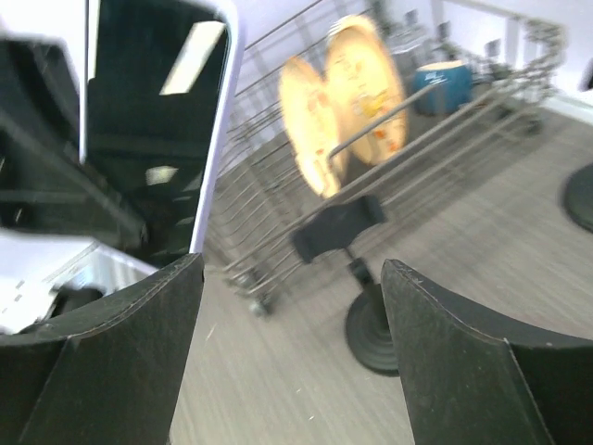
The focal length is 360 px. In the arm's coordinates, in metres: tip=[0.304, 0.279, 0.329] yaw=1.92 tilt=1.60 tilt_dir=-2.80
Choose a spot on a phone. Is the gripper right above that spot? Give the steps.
Phone: pixel (163, 57)
Where the gripper would land: (405, 431)
Gap right in the picture ~ -0.034 m
Gap up in the picture ~ 0.072 m
Picture right, in the arm's axes = (cos(yaw), sin(yaw)) = (cos(1.92), sin(1.92)) = (-0.342, 0.940)
Picture up, in the arm's axes = (-sin(yaw), cos(yaw)) = (-0.940, -0.342)
Move = gap right * picture right + gap up * picture up = -0.034 * (-0.342, 0.940) + 0.072 * (-0.940, -0.342) = (-0.056, -0.057) m
New position = tip + move = (0.304, 0.279) + (-0.056, -0.057) = (0.248, 0.222) m
Distance to move = sqrt((-0.056)**2 + (-0.057)**2) = 0.080 m
Lined up (within 0.02 m)? 0.080 >= 0.02, so no
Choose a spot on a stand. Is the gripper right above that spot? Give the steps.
Stand: pixel (336, 226)
Where the gripper would land: (405, 431)
Gap right in the picture ~ -0.004 m
Gap up in the picture ~ 0.106 m
Picture right, in the arm's axes = (cos(yaw), sin(yaw)) = (cos(1.92), sin(1.92)) = (-0.342, 0.940)
Picture up, in the arm's axes = (-sin(yaw), cos(yaw)) = (-0.940, -0.342)
Move = gap right * picture right + gap up * picture up = -0.004 * (-0.342, 0.940) + 0.106 * (-0.940, -0.342) = (-0.098, -0.040) m
New position = tip + move = (0.304, 0.279) + (-0.098, -0.040) = (0.206, 0.239) m
Distance to move = sqrt((-0.098)**2 + (-0.040)**2) = 0.106 m
Lined up (within 0.02 m)? 0.106 >= 0.02, so no
